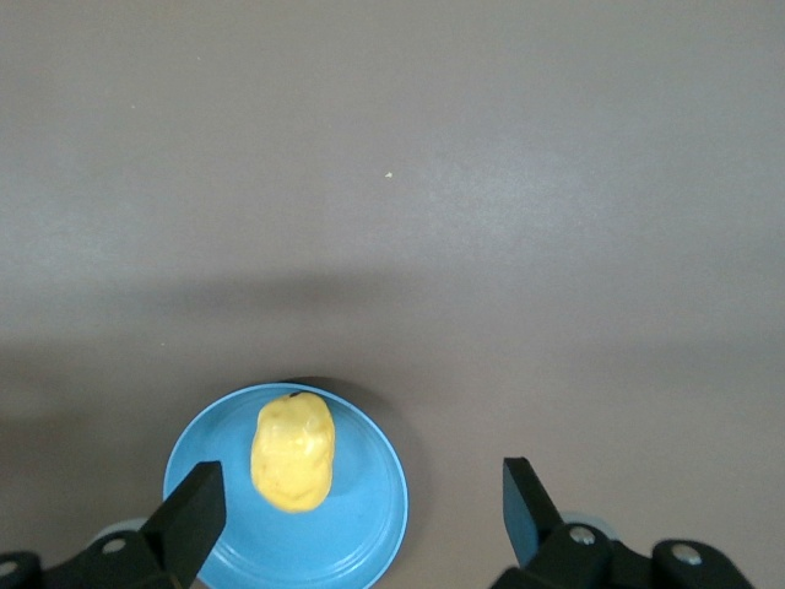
Input: For lining up with the potato, which lateral direction is correct for the gripper?
Output: Left
Input: Does the distance from the fingertips to the plate at (369, 517), in a straight line, come to more than 10 centimeters?
Output: Yes
Input: Would a 30 centimeters forward shift leave the gripper's fingertips beyond the potato?
Output: Yes
